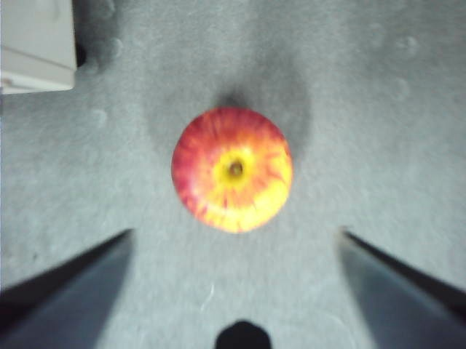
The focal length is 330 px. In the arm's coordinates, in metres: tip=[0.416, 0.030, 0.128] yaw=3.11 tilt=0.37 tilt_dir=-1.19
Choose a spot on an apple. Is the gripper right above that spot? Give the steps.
Apple: at (231, 168)
Spot straight below the gripper: (251, 216)
Offset right in the picture ~ -0.012 m
Offset up in the picture ~ 0.027 m
Picture right, in the arm's axes = (cos(yaw), sin(yaw)) = (cos(3.11), sin(3.11)) = (-1.000, 0.032)
Picture up, in the arm's axes = (-sin(yaw), cos(yaw)) = (-0.032, -1.000)
Move = offset right * picture right + offset up * picture up = -0.012 * (-1.000, 0.032) + 0.027 * (-0.032, -1.000) = (0.011, -0.027) m
Goal = tip + move = (0.416, 0.030) + (0.011, -0.027) = (0.427, 0.003) m
Distance to move = sqrt(0.011**2 + (-0.027)**2) = 0.029 m
Lined up (within 0.02 m)? 0.029 >= 0.02, so no
